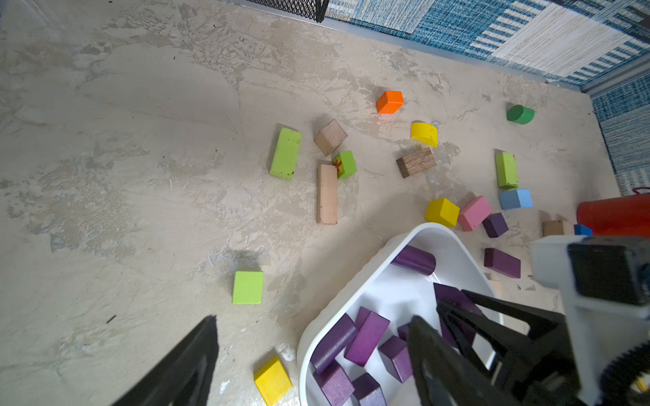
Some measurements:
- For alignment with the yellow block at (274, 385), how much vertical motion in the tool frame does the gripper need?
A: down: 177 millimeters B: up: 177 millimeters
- A: down: 177 millimeters
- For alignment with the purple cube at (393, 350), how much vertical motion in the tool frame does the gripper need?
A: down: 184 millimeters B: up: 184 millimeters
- A: down: 184 millimeters
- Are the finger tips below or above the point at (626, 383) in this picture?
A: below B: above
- B: above
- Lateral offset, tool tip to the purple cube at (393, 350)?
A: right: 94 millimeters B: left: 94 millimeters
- A: right: 94 millimeters
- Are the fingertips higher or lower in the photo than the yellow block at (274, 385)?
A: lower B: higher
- B: higher
